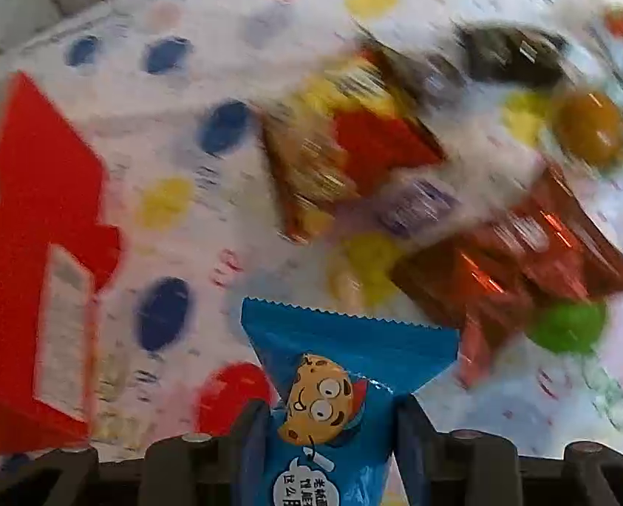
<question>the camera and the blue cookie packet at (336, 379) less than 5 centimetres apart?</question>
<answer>no</answer>
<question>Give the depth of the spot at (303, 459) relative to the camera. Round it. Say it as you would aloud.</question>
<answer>twelve centimetres</answer>
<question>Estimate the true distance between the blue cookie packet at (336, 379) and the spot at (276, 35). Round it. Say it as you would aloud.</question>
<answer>thirty-five centimetres</answer>
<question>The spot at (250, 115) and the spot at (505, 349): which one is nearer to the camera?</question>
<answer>the spot at (505, 349)</answer>
